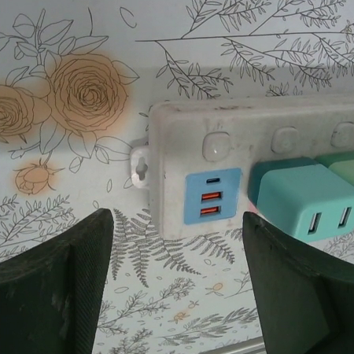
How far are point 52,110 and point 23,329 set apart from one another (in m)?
0.121

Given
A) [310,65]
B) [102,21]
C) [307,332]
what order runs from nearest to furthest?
[307,332] < [102,21] < [310,65]

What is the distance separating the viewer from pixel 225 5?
0.162m

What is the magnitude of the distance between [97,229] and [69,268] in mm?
32

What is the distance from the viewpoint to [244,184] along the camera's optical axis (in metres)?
0.182

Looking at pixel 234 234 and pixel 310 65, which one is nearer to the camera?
pixel 310 65

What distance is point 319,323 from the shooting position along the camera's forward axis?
6.6 centimetres

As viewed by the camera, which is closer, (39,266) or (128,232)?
(39,266)

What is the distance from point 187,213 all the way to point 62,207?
76mm

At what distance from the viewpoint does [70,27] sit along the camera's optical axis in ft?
0.477

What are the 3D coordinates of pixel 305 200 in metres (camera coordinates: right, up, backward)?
(0.062, -0.011, -0.148)

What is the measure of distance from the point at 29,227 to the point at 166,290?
119 millimetres

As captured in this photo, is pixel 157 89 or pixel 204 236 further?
pixel 204 236

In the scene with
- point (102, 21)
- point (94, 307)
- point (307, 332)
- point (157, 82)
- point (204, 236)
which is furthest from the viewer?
point (204, 236)

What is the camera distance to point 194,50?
6.59 inches

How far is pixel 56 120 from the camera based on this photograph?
0.533ft

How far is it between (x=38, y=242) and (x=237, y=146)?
0.136 meters

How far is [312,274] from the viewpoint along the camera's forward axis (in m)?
0.074

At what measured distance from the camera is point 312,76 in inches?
7.75

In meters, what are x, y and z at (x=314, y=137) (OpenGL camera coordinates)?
(0.081, 0.023, -0.181)

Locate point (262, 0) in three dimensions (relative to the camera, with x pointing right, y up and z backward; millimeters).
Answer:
(46, 96, -166)

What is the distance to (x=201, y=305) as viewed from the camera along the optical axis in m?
0.268

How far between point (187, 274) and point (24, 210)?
131 mm
